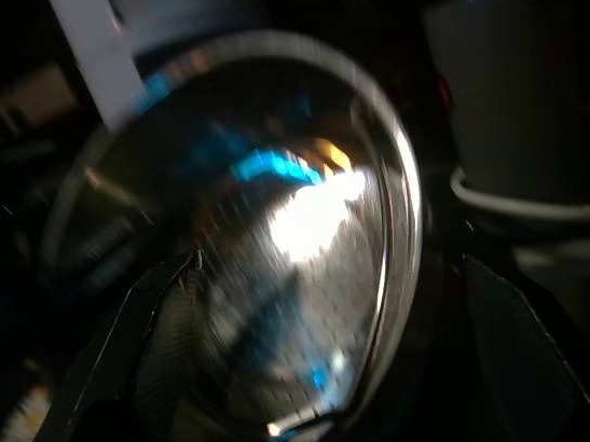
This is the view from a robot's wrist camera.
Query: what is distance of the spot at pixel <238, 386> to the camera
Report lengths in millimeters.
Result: 208
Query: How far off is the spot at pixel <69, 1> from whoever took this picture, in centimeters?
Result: 42.9
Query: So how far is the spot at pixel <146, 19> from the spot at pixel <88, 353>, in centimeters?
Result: 44.9
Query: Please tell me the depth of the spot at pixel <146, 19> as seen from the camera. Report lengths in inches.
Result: 17.3
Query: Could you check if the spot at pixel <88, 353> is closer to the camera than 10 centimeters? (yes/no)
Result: yes
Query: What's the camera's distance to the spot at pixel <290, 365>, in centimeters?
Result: 20.7
